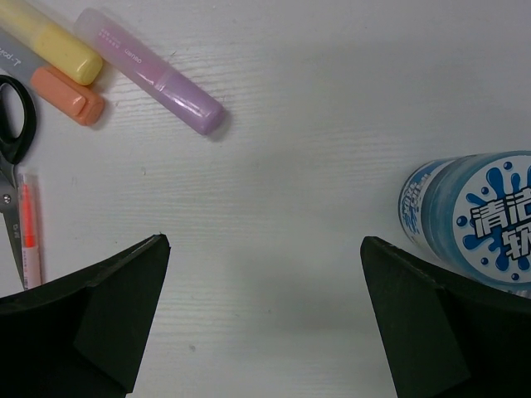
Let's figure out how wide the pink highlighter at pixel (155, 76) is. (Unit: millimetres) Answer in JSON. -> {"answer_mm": 23}
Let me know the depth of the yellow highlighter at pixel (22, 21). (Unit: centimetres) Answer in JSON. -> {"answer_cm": 21.5}
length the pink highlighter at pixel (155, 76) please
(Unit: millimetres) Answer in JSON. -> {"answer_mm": 119}
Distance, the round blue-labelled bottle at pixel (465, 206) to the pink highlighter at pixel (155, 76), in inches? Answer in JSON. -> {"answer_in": 7.5}
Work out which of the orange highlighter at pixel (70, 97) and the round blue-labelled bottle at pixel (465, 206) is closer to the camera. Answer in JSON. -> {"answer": "round blue-labelled bottle"}
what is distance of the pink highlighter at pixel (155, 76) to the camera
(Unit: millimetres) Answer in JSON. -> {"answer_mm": 209}
